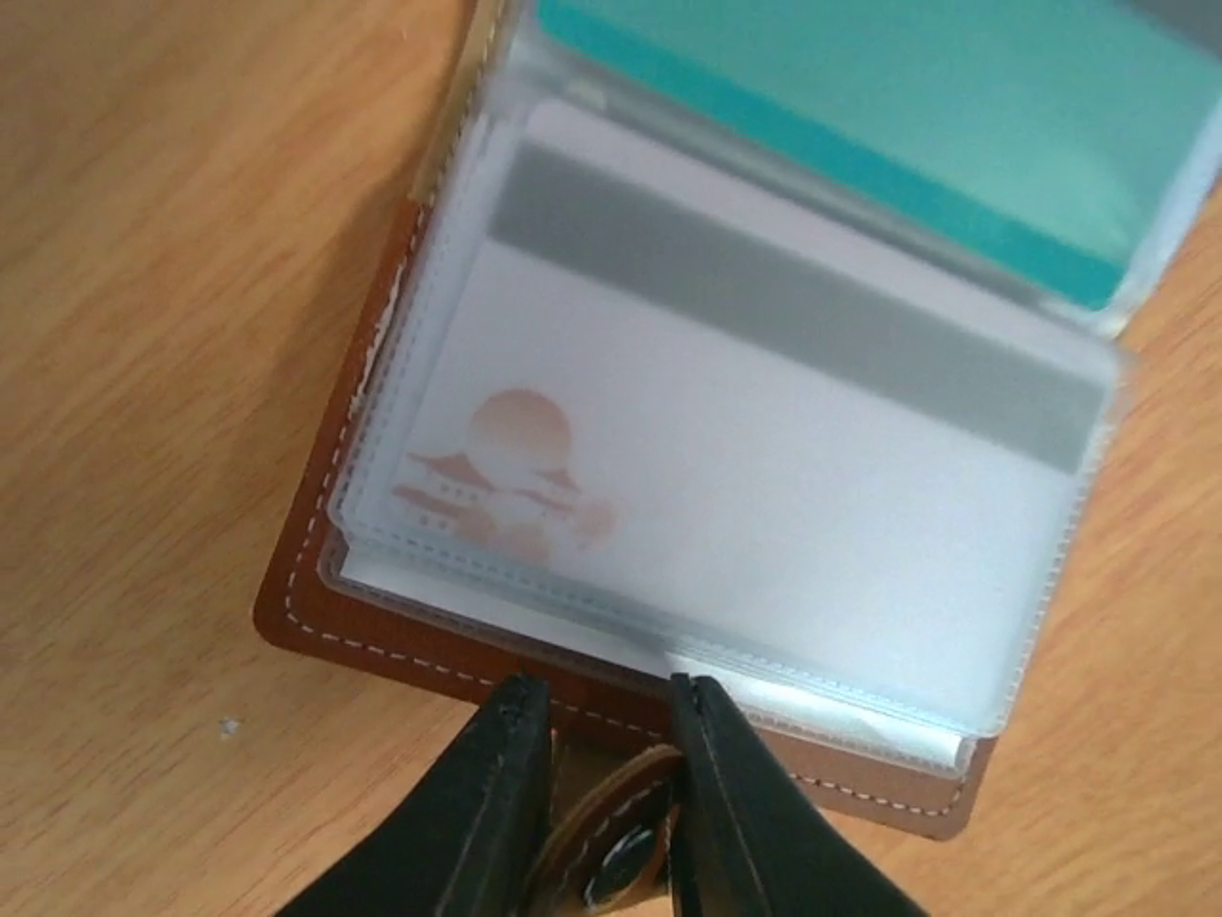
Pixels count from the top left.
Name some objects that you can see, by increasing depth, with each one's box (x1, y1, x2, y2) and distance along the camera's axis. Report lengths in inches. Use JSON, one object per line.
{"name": "teal card", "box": [538, 0, 1222, 311], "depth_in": 3.7}
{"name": "white card", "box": [336, 105, 1098, 734], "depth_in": 3.8}
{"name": "brown leather card wallet", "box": [254, 0, 993, 839], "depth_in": 3.9}

